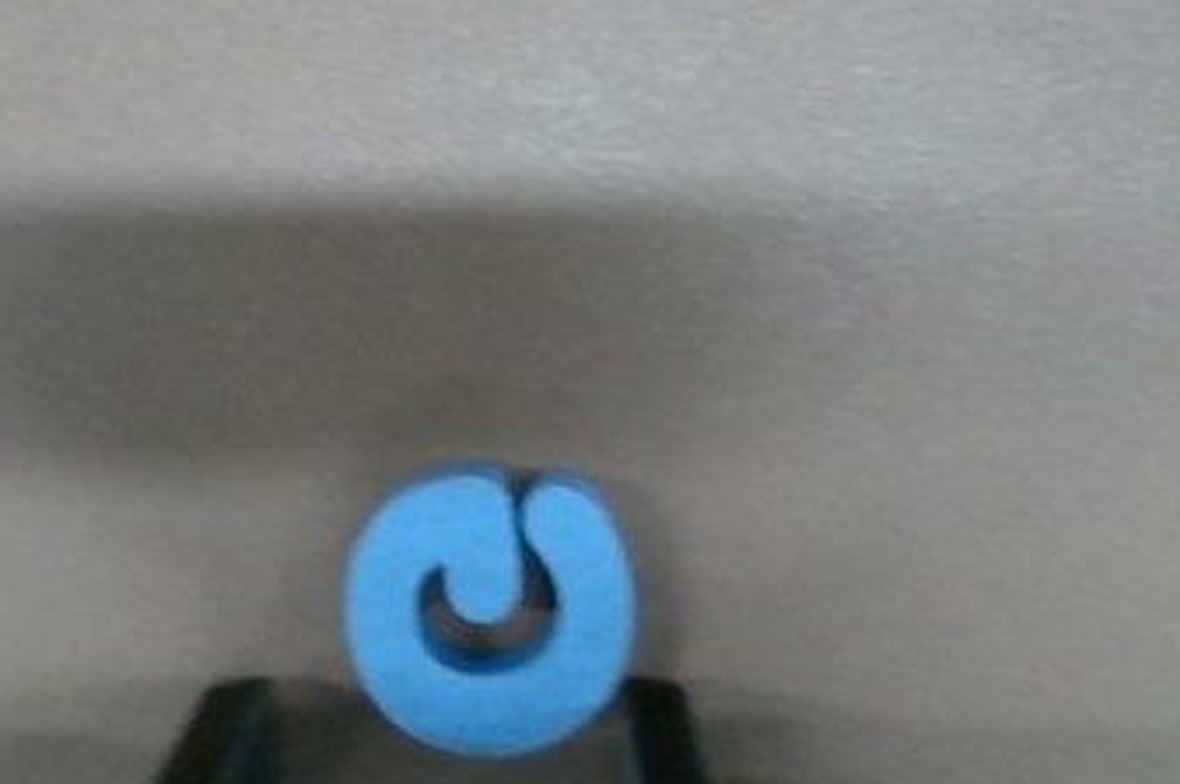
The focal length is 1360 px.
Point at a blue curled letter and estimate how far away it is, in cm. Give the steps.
Location: (460, 530)
Endpoints: (490, 467), (490, 754)
Span in pixels = 754 - 467 = 287 px
Actual span ~ 3.1 cm
Distance = focal length * actual span / span in pixels = 1360 * 3.1 / 287 = 14.7 cm
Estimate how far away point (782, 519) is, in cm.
15.4
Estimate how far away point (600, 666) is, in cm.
14.5
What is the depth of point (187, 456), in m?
0.154
